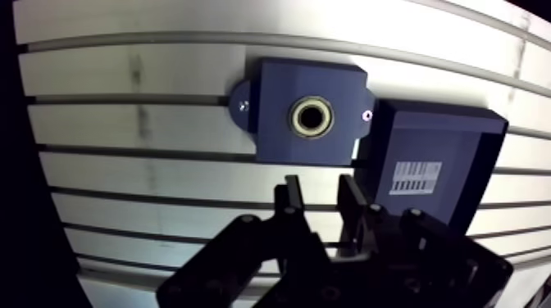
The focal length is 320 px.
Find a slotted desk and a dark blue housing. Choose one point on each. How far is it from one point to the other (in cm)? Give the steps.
Slotted desk: pixel (123, 131), depth ≈ 25.0 cm
Dark blue housing: pixel (279, 89), depth ≈ 21.2 cm
Gap across the image ≈ 13.3 cm
Depth gap = 25.0 − 21.2 = 3.8 cm
Straight-line distance = √(gap across the image² + depth gap²) = √(13.3² + 3.8²) = 13.8 cm
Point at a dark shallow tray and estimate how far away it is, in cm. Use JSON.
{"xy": [492, 156], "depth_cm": 24.1}
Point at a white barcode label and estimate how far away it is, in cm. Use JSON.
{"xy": [417, 176], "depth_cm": 27.1}
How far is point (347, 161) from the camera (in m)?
0.240
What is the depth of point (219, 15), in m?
0.208
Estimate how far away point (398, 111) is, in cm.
21.4
